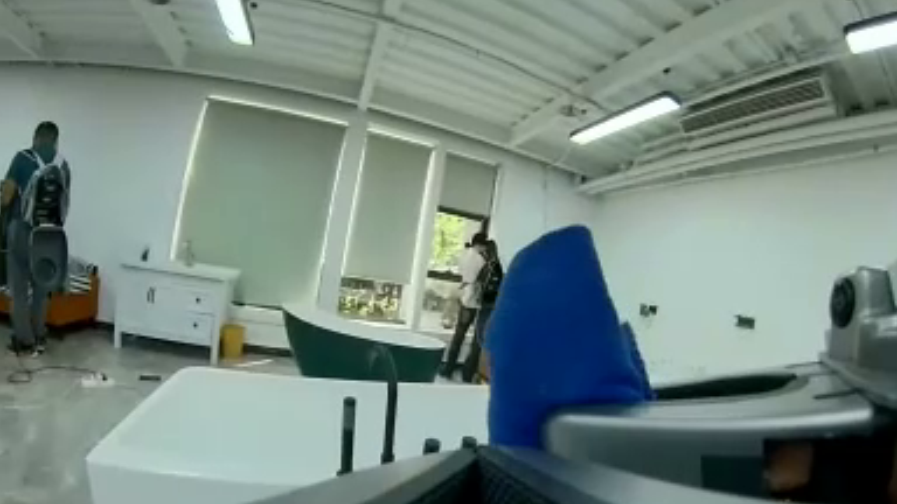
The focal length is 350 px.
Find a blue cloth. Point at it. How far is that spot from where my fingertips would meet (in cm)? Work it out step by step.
Where the fingertips would meet: pixel (500, 439), depth ~ 11.0 cm
Blue cloth: pixel (561, 348), depth ~ 12.5 cm
Ahead = object depth - fingertip depth = 12.5 - 11.0 = 1.5 cm
Right of the fingertips ~ 2.3 cm
Down from the fingertips ~ -2.7 cm
Total distance = sqrt(ahead**2 + right**2 + down**2) = sqrt(1.5**2 + 2.3**2 + (-2.7)**2) = 3.9 cm
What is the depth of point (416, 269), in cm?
392.6
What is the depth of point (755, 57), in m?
1.864
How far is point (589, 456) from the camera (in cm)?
10.3
